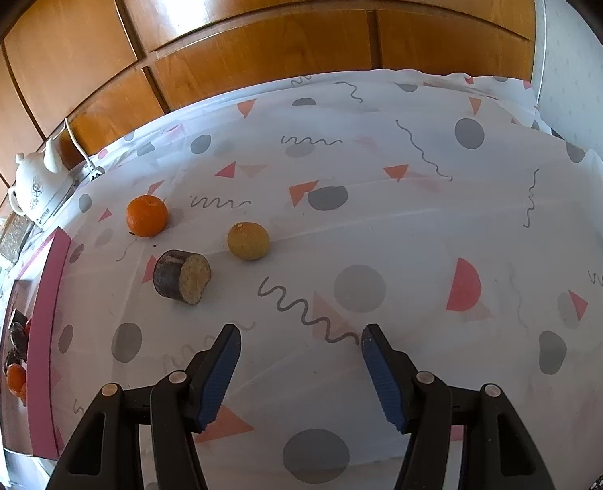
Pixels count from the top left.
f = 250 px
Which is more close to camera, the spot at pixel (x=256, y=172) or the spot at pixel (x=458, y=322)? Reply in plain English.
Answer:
The spot at pixel (x=458, y=322) is closer to the camera.
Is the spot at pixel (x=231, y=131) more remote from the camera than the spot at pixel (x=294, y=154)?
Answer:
yep
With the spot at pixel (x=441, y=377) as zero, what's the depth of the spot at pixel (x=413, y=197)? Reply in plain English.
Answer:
7.5 cm.
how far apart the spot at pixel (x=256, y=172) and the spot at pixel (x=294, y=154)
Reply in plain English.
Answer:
approx 4.3 cm
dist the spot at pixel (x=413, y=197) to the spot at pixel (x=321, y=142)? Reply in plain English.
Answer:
About 11.6 cm apart.
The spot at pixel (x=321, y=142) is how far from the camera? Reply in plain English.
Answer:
23.9 cm, roughly.
